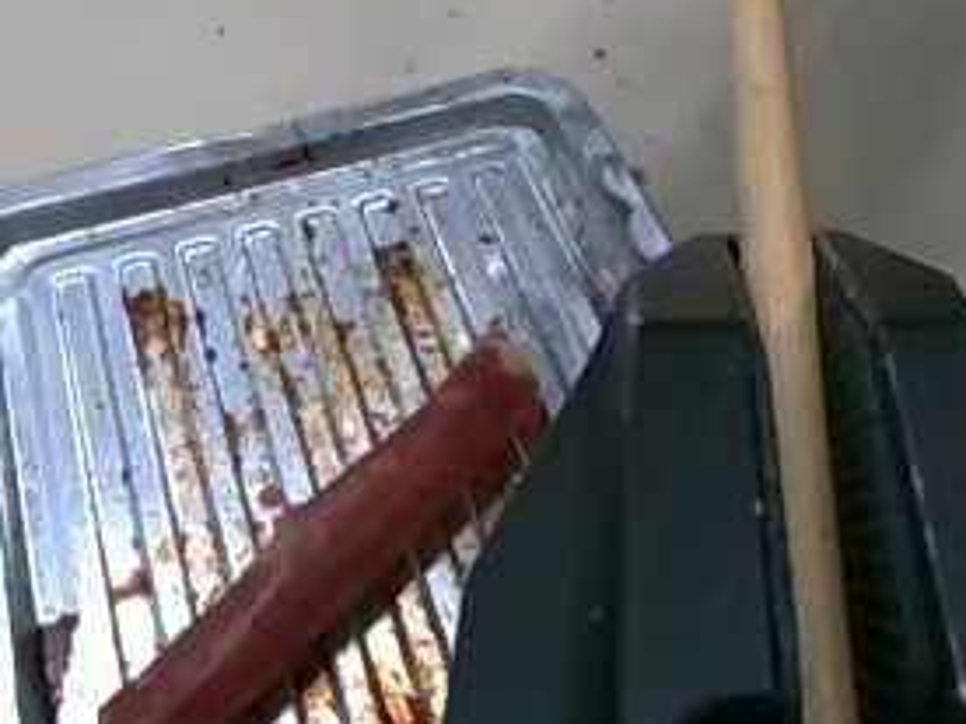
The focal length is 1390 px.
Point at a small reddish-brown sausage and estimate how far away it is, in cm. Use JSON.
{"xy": [334, 543], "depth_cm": 22.3}
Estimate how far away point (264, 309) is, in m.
0.267
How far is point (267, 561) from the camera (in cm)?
22.1
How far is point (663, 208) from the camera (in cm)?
29.5
